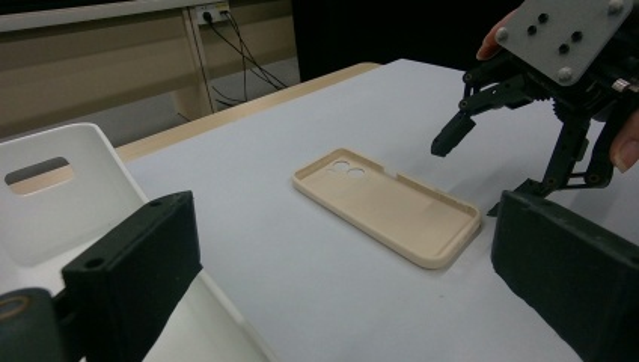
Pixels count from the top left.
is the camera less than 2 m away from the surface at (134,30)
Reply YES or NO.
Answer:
YES
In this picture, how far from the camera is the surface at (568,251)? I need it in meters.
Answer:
About 0.067 m
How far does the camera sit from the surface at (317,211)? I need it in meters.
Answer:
About 0.296 m
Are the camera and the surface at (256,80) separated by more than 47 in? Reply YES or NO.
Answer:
YES
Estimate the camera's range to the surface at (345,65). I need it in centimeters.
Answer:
About 152.6 cm
